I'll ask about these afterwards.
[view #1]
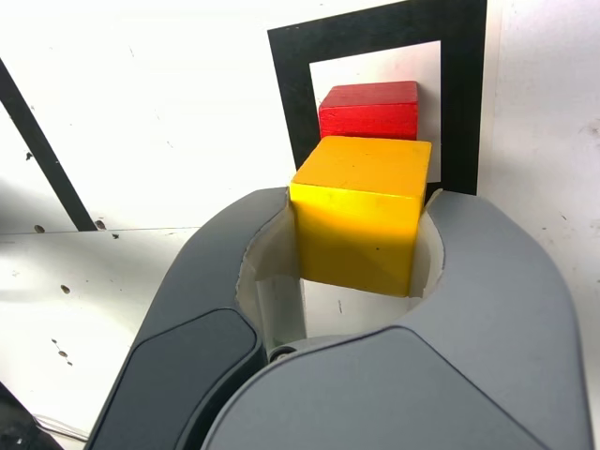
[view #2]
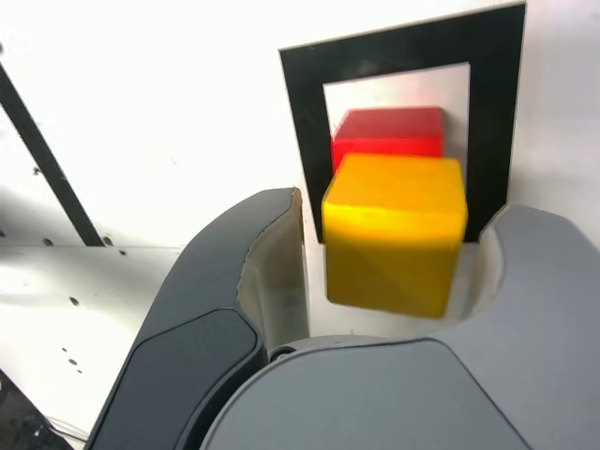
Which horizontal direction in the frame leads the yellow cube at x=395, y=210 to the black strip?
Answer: left
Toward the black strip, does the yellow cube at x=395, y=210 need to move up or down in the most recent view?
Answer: up
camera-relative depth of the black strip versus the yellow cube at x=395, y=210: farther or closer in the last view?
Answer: farther
